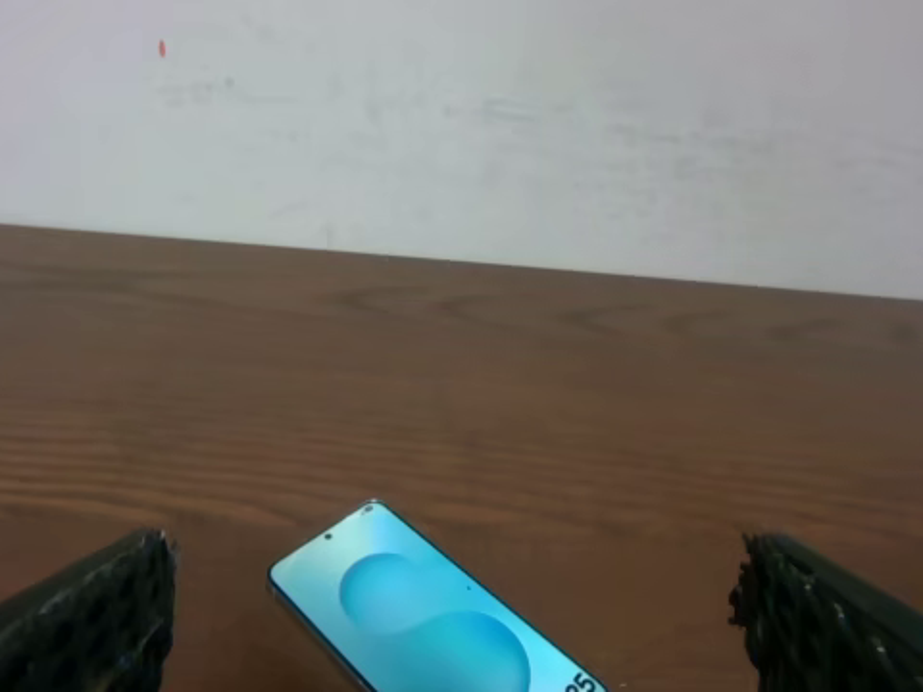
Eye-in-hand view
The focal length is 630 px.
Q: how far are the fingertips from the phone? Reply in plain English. Looks like 7.4 inches.
